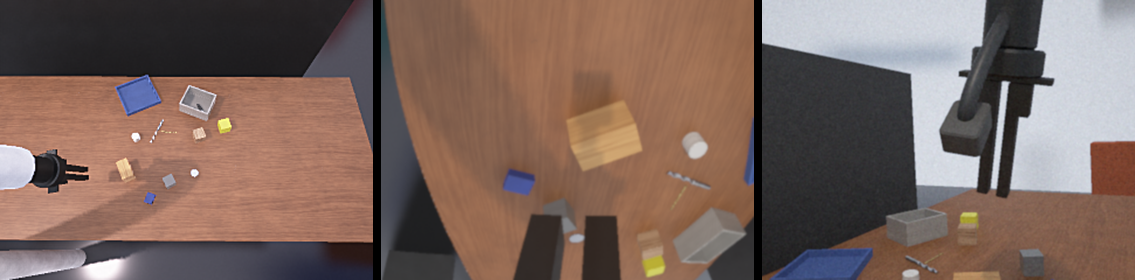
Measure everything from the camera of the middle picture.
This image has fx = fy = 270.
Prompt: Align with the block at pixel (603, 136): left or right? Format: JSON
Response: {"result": "right"}

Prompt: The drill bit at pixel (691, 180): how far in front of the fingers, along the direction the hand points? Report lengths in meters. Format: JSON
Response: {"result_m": 0.230}

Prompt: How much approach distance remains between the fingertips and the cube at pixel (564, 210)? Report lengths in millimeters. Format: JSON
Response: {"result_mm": 182}

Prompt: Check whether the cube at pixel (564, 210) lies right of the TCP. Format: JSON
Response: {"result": false}

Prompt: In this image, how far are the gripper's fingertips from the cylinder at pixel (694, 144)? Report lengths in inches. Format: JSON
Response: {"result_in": 9.3}

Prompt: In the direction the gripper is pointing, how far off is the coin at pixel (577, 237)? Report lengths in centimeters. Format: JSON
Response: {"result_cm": 22.4}

